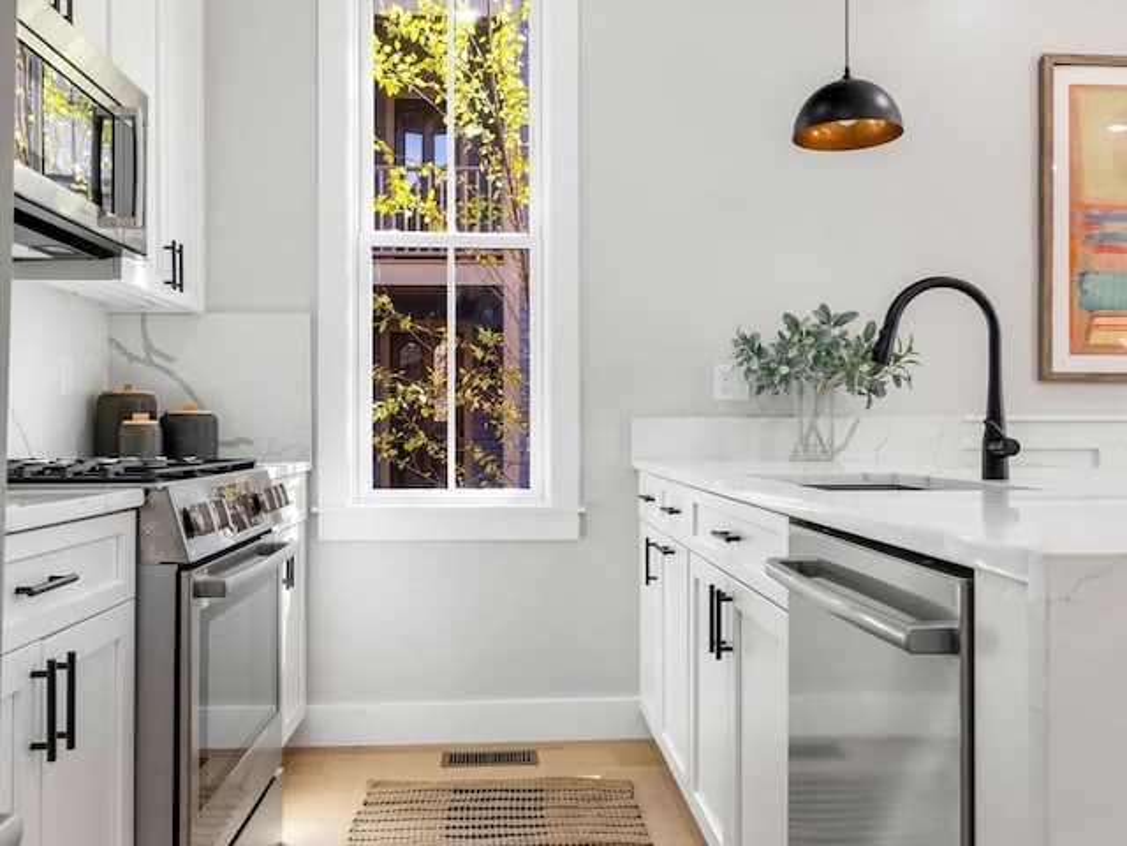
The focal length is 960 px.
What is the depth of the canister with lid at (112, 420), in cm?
268.4
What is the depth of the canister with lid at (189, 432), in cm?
271.7
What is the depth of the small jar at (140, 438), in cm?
252.5
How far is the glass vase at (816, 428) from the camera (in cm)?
292.2
